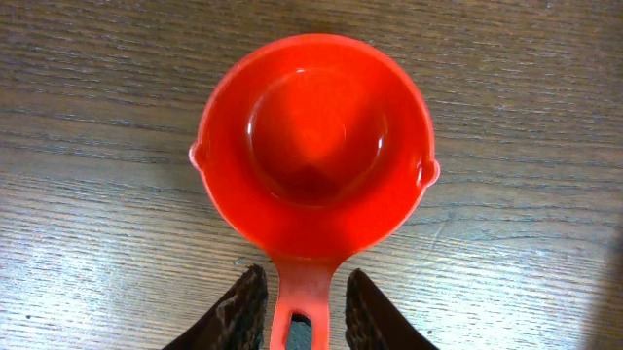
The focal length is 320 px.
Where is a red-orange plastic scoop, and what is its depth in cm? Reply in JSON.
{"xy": [312, 152], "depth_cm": 10.4}
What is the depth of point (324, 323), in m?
0.099
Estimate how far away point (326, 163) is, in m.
0.105
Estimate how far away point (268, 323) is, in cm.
12.2
